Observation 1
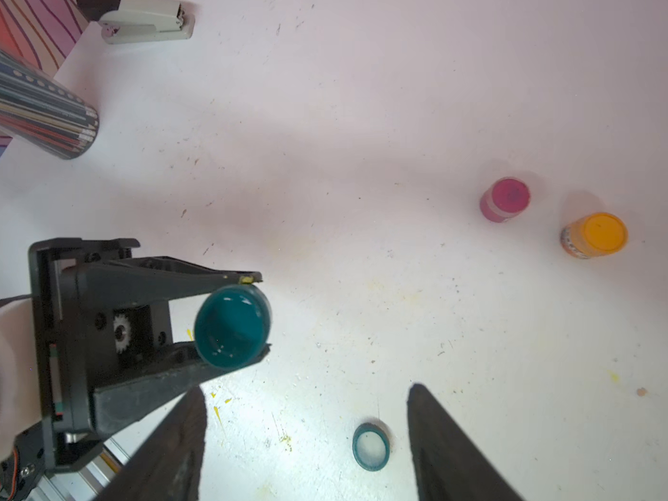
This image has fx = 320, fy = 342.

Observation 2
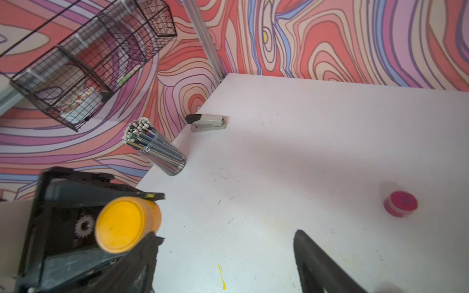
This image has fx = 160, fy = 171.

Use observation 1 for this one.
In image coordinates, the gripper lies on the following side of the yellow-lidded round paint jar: left.
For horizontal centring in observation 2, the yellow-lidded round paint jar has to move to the right.
